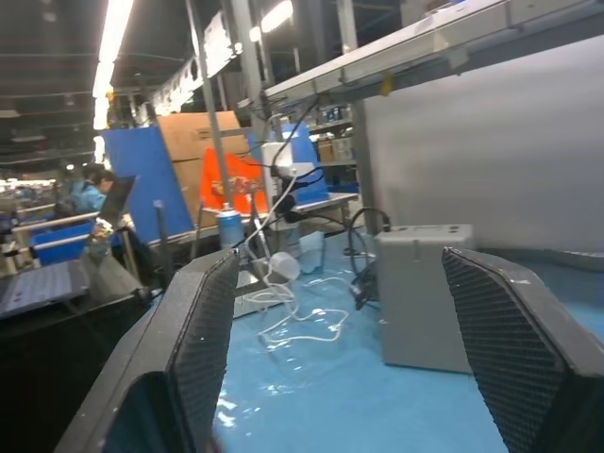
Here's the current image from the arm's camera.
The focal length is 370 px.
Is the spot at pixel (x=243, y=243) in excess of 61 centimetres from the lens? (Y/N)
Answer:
Y
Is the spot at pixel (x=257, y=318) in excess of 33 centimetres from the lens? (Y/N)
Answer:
Y
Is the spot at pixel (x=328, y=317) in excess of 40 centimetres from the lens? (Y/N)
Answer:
Y
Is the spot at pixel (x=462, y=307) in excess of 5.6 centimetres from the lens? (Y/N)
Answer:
Y
